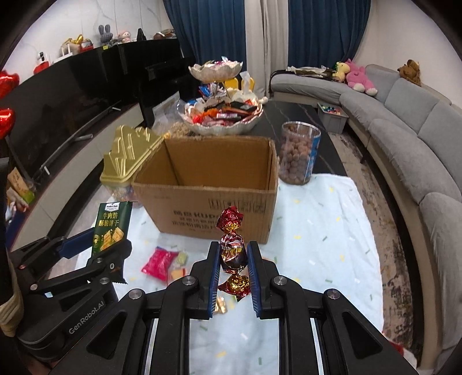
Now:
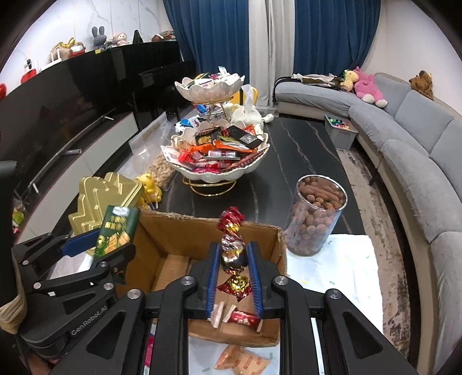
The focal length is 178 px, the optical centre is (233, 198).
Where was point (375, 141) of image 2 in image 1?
[363, 122]
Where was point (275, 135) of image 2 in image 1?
[269, 113]
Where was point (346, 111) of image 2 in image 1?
[337, 99]
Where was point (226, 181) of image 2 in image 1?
[230, 135]
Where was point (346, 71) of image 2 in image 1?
[337, 63]
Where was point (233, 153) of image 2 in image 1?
[235, 115]
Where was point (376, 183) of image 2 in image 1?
[367, 161]
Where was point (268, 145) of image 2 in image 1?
[262, 110]
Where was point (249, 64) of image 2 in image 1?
[246, 59]
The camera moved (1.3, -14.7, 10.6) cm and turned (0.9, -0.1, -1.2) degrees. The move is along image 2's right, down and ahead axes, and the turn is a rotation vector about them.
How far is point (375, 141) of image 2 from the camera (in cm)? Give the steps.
Match in image 1: (363, 122)
Lens distortion: too large to triangulate
Depth ≈ 90.3 cm
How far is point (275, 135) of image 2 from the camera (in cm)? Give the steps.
Match in image 1: (269, 113)
Lens distortion: too large to triangulate
Depth ≈ 72.1 cm
